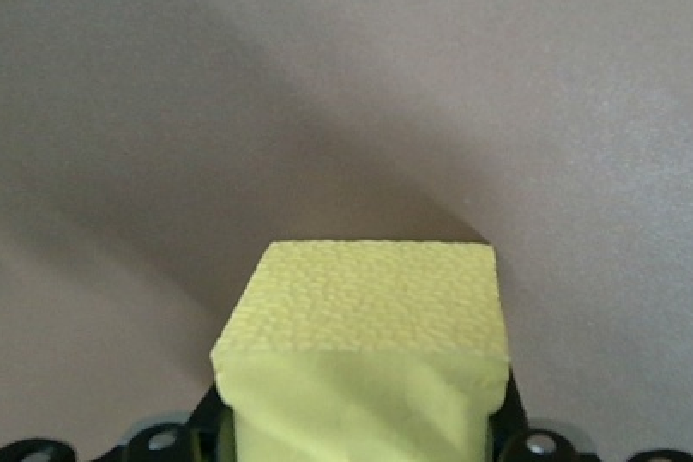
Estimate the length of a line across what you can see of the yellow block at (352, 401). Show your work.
Real size ≈ 5.4 cm
Edges: (225, 401), (501, 401)
Size in the image = 501 - 225 = 276 px
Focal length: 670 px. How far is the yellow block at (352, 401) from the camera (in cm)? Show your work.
Depth = focal length × real size / size in the image = 670 × 5.4 / 276 = 13.1 cm
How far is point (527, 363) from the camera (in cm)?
18.6
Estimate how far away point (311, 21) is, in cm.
16.8
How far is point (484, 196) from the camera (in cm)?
17.6
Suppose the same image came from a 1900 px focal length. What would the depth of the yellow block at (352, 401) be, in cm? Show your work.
Depth = focal length × real size / size in the image = 1900 × 5.4 / 276 = 37.2 cm
